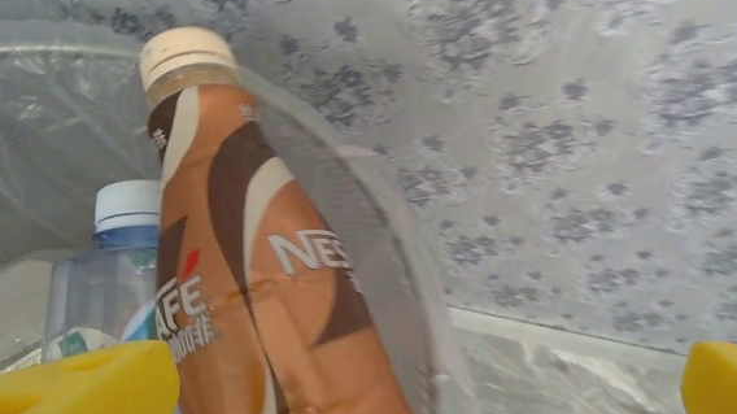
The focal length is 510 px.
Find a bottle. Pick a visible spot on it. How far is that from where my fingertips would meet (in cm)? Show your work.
Where the fingertips would meet: at (428, 370), depth: about 9.3 cm
Bottle: at (295, 404), depth: about 12.1 cm
Forward = object depth - fingertip depth = 12.1 - 9.3 = 2.8 cm
Right of the fingertips: about -3.2 cm
Down from the fingertips: about 1.9 cm
Total distance = sqrt(forward^2 + right^2 + down^2) = sqrt(2.8^2 + (-3.2)^2 + 1.9^2) = 4.7 cm
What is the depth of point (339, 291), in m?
0.140
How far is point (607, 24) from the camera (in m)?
0.221
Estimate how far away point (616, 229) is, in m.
0.346
